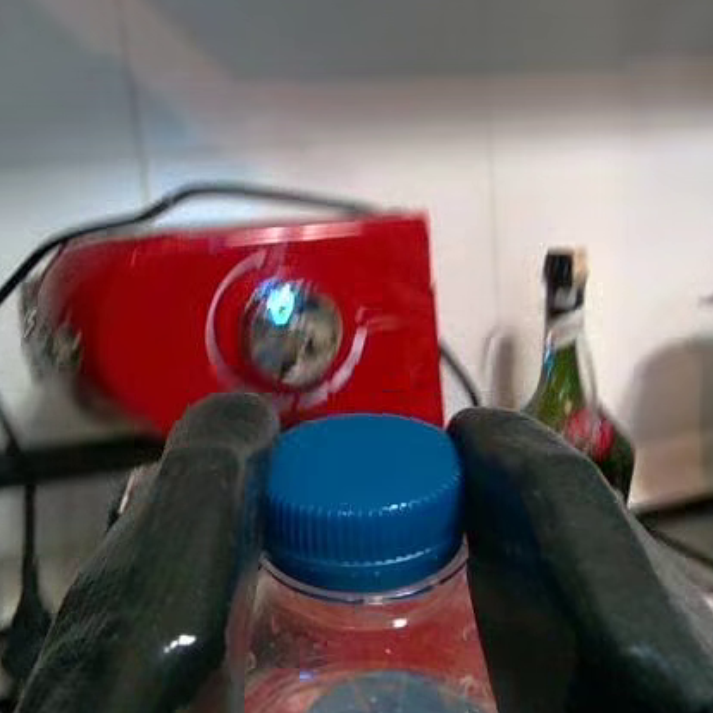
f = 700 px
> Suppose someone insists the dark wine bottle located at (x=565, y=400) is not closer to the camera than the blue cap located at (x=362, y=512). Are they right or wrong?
right
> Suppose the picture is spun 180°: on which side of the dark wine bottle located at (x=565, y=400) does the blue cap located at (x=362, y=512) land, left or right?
right
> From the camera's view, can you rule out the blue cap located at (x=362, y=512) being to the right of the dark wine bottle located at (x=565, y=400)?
yes
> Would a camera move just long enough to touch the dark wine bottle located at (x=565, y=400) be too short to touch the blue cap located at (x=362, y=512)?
no
